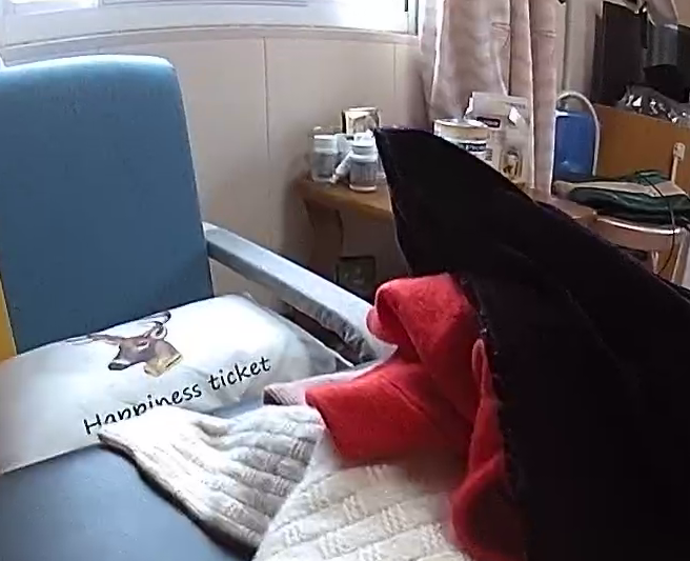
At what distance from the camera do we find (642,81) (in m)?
1.98

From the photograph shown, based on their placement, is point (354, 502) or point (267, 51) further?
point (267, 51)

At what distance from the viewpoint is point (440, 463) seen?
0.36 metres

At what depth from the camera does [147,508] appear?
489 mm

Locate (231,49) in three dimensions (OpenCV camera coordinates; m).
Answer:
(-0.235, -0.534, 1.398)

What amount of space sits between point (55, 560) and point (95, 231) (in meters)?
0.76

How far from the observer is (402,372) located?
0.39 meters

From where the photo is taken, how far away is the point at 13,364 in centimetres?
89.6

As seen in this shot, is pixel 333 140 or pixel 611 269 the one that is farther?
pixel 333 140

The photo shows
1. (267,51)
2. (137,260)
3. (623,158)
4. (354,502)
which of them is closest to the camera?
(354,502)

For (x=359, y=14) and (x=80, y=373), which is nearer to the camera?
(x=80, y=373)

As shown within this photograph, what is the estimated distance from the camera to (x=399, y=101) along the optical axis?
170.9cm

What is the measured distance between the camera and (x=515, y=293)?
35.0 cm

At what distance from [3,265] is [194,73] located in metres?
0.62

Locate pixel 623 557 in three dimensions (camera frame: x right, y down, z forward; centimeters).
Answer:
(14.6, 13.0, 28.5)

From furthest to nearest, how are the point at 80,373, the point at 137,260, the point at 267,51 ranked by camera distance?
the point at 267,51, the point at 137,260, the point at 80,373

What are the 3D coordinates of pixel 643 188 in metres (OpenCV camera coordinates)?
(0.805, -0.285, 1.622)

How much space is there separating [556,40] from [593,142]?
0.39 metres

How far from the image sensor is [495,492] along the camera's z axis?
30.9cm

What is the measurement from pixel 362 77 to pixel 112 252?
0.84 metres

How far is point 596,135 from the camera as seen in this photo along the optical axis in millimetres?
1825

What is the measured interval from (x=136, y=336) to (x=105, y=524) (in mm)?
524

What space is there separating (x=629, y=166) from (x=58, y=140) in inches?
61.56
